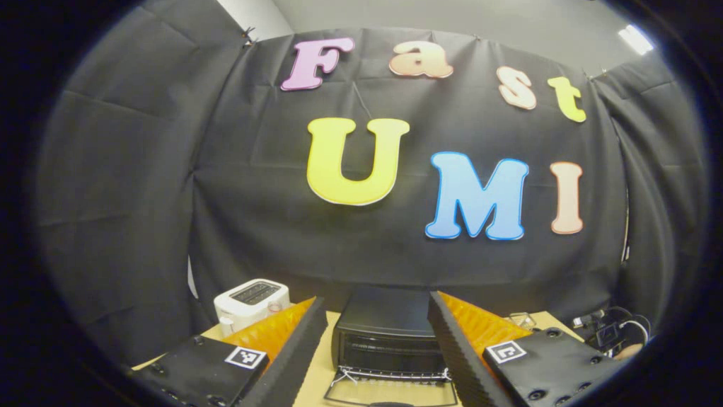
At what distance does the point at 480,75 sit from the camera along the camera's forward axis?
0.668 meters

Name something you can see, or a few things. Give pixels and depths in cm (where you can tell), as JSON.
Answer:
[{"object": "toaster oven", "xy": [387, 338], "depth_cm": 36.3}, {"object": "oven door", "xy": [390, 394]}]

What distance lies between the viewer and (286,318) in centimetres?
11.4

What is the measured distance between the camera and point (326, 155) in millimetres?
756

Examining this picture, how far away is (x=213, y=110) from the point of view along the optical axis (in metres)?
0.826

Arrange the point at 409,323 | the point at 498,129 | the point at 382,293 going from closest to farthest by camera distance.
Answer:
the point at 409,323 < the point at 382,293 < the point at 498,129

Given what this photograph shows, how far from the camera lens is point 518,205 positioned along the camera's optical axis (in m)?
0.660

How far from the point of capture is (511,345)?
59 millimetres

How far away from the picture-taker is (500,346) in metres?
0.062

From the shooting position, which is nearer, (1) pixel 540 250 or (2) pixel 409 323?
(2) pixel 409 323

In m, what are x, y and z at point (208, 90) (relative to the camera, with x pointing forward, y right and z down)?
(0.751, -0.724, -0.587)

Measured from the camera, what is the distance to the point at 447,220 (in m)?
0.698

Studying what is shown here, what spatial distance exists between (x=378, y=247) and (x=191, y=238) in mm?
812

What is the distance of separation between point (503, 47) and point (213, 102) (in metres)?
1.396

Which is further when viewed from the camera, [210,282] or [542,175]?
[210,282]

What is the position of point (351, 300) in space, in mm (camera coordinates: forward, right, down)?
(514, -25, 272)

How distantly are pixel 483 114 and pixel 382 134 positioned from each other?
390mm

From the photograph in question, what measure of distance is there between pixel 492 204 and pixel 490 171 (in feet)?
0.423
